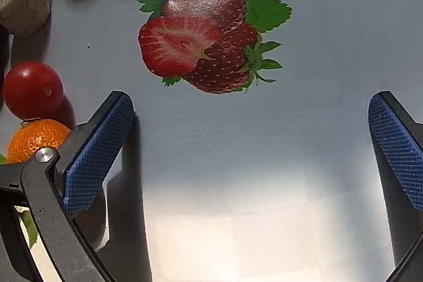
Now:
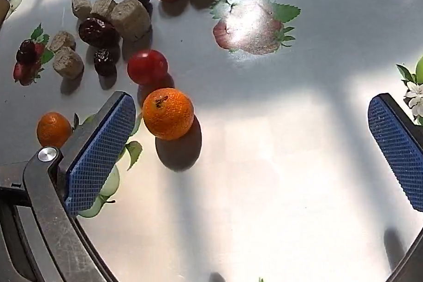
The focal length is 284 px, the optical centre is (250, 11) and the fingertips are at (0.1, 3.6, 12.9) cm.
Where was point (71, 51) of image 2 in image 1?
out of view
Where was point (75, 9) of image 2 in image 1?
out of view
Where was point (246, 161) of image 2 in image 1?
[190, 280]
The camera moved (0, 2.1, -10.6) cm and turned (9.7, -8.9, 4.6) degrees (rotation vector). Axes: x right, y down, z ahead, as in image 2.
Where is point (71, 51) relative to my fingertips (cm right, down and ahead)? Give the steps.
Match in image 1: out of view, so can't triangulate
Estimated depth ≈ 22.5 cm
Right of the camera ≈ -16.8 cm
Down from the camera ≈ 3.7 cm
Offset = (right, down, depth) - fingertips = (-16.8, 3.7, 22.5) - (0.1, 3.6, 12.9) = (-16.9, 0.1, 9.6) cm
Would closing now pinch that exact spot? no
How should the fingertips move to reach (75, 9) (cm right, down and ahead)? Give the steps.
Match in image 1: out of view, so can't triangulate
Estimated depth ≈ 26.4 cm
Right of the camera ≈ -18.9 cm
Down from the camera ≈ -0.3 cm
Offset = (right, down, depth) - fingertips = (-18.9, -0.3, 26.4) - (0.1, 3.6, 12.9) = (-19.0, -3.9, 13.5) cm
Would closing now pinch that exact spot? no
